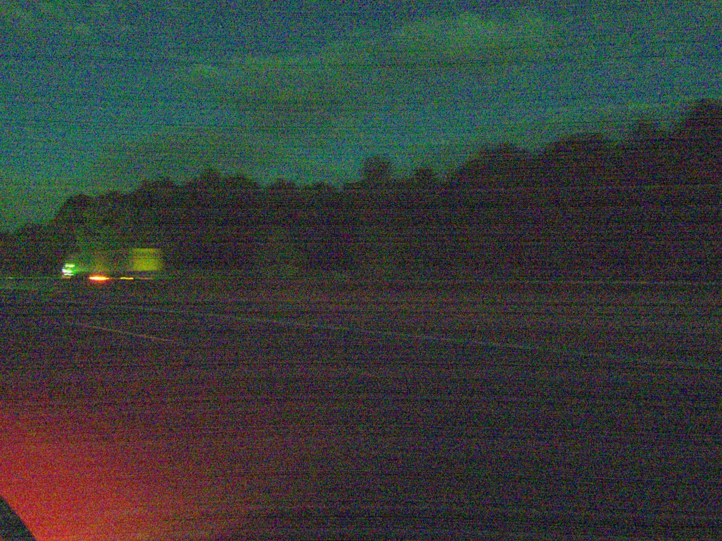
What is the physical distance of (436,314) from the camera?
11079 millimetres

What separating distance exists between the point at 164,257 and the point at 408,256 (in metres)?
26.7

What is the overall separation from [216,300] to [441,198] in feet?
191

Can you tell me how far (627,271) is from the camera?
194ft

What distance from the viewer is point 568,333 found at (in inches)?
360

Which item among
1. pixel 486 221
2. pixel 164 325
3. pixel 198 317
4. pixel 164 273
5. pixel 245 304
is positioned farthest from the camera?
pixel 486 221

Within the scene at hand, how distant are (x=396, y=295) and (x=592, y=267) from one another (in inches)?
1965

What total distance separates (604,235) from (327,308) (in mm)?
45744

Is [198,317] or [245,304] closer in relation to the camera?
[198,317]

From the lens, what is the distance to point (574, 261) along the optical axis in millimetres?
54913

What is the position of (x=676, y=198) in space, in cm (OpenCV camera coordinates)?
(3054, -678, 4511)

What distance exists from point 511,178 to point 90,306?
49302 mm

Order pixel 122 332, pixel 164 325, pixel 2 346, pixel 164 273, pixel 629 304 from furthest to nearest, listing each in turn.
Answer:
1. pixel 164 273
2. pixel 164 325
3. pixel 122 332
4. pixel 2 346
5. pixel 629 304

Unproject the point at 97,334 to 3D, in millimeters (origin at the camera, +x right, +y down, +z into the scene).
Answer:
(-6446, 1527, 10737)

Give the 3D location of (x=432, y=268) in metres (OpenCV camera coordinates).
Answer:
(9.75, -0.34, 62.12)

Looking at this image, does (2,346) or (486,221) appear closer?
(2,346)

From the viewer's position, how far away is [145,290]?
20.5 metres

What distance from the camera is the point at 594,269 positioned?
184 feet

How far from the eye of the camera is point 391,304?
11909 mm

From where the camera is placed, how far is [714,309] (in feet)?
25.7

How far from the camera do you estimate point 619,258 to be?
59.7 m

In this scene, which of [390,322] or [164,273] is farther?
[164,273]

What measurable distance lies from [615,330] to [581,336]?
0.58 meters
